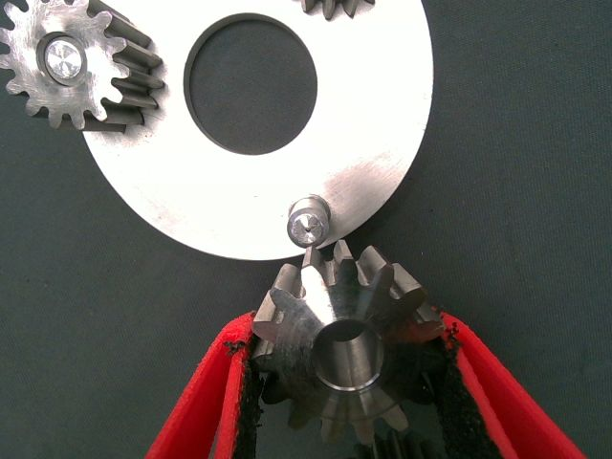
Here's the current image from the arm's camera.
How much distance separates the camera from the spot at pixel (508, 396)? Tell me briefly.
Depth: 6.7 cm.

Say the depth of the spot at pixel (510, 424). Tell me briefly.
Maybe 6.6 cm.

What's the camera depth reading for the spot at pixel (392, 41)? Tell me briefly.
About 13.4 cm from the camera.

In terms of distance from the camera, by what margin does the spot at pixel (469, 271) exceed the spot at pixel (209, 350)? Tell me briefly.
About 8.5 cm further away.

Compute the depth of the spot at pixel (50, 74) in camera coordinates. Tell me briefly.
Estimated at 11.5 cm.

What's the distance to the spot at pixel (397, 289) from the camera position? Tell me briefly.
Roughly 7.8 cm from the viewpoint.

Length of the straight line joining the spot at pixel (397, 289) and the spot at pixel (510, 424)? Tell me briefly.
Roughly 3.1 cm.

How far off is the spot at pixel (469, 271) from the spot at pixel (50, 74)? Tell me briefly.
approx 17.5 cm

